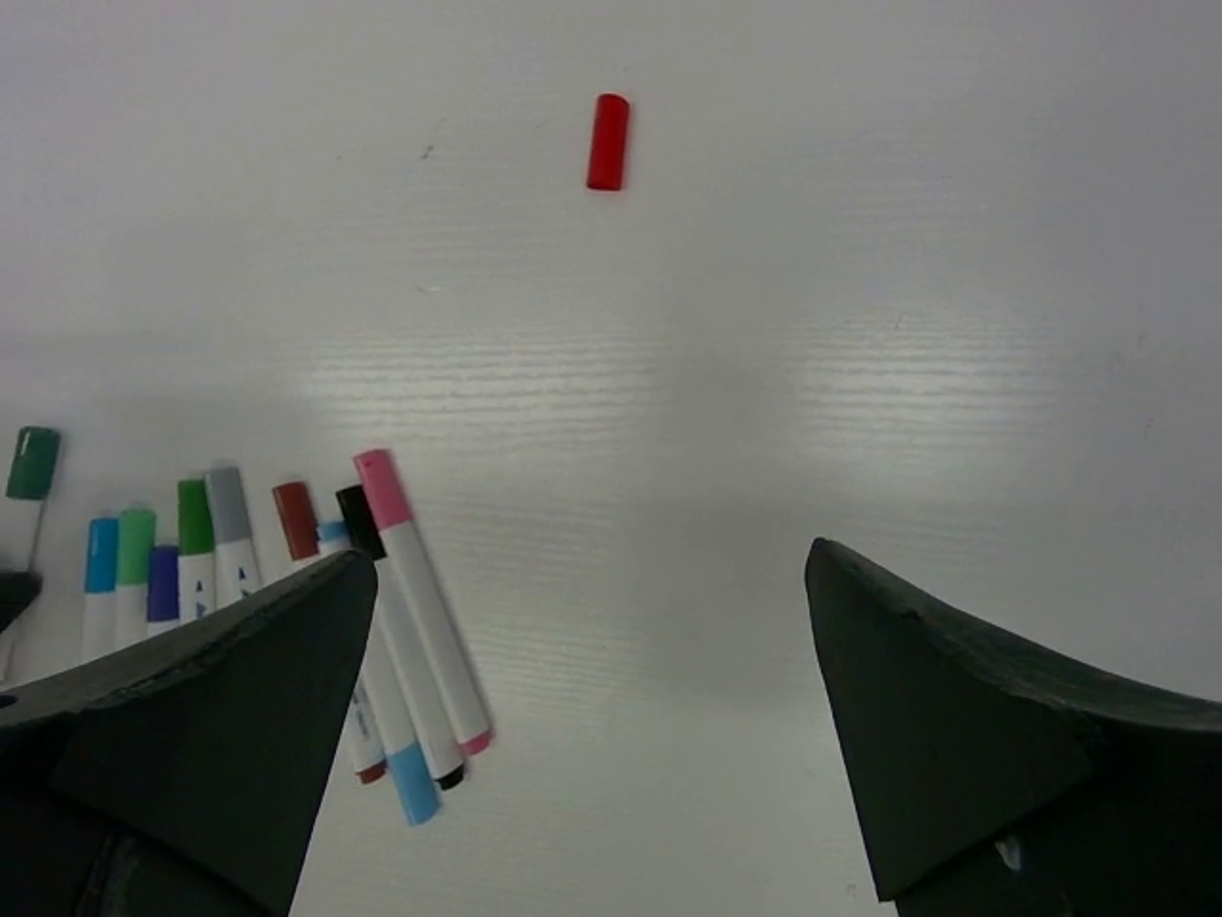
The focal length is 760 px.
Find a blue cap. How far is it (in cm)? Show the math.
Position in the image: (104, 530)
Edges: (99, 592), (105, 516)
Apparent size = sqrt((105 - 99)^2 + (592 - 516)^2) = 76 px
Real size ≈ 3.2 cm
Distance = focal length * real size / apparent size = 760 * 3.2 / 76 = 32.0 cm
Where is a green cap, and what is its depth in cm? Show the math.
Position in the image: (31, 472)
Edges: (25, 500), (41, 429)
Apparent size = sqrt((41 - 25)^2 + (500 - 429)^2) = 73 px
Real size ≈ 3.1 cm
Distance = focal length * real size / apparent size = 760 * 3.1 / 73 = 32.3 cm
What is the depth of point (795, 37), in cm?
25.0
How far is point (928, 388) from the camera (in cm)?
25.1
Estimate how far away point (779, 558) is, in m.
0.265
